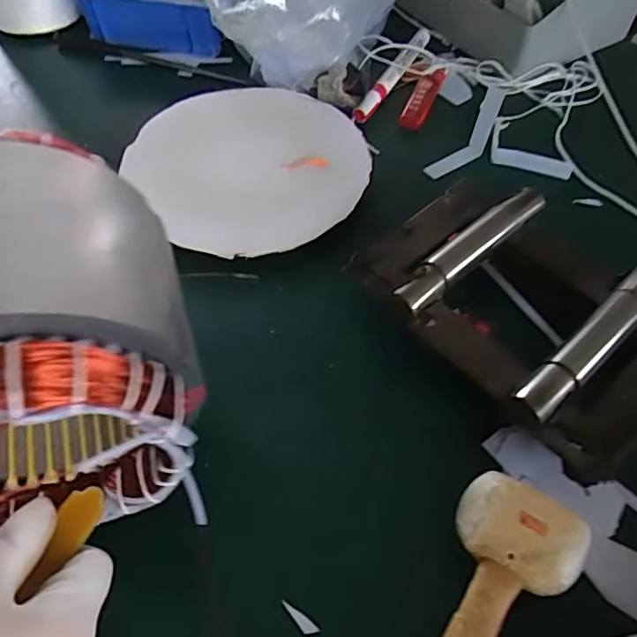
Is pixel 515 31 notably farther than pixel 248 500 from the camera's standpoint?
Yes

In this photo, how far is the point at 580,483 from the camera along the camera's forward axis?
0.302 meters

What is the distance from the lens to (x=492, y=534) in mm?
270

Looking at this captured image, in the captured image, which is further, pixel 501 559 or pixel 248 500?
pixel 248 500

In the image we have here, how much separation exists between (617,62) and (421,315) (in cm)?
41.7

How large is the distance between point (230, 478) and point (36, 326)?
0.155 m

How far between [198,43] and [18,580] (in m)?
0.494

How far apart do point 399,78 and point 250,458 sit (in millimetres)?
383

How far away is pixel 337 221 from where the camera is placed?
0.428m

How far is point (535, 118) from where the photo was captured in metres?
0.508

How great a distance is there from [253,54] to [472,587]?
474 millimetres

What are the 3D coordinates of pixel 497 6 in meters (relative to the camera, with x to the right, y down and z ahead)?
(0.162, -0.283, 0.513)

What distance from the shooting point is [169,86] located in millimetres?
558

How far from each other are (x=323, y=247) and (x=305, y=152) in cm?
11.0

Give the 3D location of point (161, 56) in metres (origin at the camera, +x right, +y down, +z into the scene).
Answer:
(-0.158, -0.262, 0.568)

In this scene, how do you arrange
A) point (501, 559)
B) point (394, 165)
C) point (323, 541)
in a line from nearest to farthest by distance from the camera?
point (501, 559) → point (323, 541) → point (394, 165)

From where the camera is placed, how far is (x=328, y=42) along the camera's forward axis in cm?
46.9

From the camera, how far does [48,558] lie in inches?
10.22

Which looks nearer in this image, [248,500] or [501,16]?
[248,500]

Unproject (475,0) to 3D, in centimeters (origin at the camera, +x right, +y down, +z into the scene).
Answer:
(14.7, -29.9, 53.2)

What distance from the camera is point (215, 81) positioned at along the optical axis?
20.83 inches

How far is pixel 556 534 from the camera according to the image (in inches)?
10.41

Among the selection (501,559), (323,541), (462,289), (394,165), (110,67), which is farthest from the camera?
(110,67)
